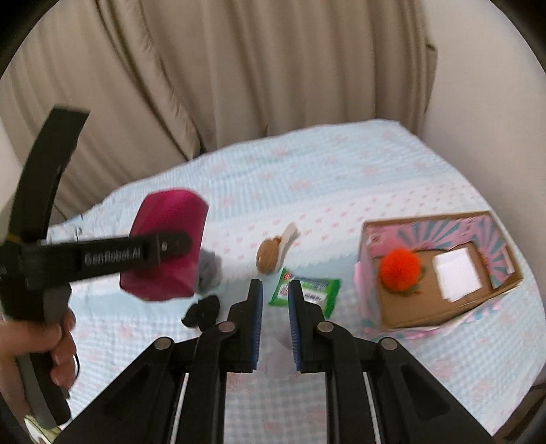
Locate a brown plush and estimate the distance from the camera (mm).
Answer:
[268, 257], 371 mm

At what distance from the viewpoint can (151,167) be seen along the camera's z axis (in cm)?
74.3

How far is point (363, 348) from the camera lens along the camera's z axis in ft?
0.218

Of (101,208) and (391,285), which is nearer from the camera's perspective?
(391,285)

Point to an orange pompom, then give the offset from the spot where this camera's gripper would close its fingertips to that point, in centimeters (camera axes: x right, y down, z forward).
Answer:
[399, 269], offset (19.1, 2.1, 14.4)

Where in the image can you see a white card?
[457,273]

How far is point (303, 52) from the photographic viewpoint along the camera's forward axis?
1.773ft

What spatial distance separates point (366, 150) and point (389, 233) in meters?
0.389

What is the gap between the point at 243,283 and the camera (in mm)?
371

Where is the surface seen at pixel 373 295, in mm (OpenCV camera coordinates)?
(133, 85, 245)

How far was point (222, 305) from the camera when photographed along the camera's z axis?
0.346 metres

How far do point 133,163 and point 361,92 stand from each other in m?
0.979

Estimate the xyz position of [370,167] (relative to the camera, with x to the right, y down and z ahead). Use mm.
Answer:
(279, -182, 532)

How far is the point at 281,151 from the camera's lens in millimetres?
599

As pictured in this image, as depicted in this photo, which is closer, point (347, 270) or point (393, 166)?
point (347, 270)

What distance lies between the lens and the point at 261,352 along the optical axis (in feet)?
0.952

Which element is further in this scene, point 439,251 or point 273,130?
point 273,130

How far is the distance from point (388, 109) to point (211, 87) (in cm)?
74.7

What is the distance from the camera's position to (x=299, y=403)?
231 mm

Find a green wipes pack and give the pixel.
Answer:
(307, 290)

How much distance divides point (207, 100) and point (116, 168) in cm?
48.6
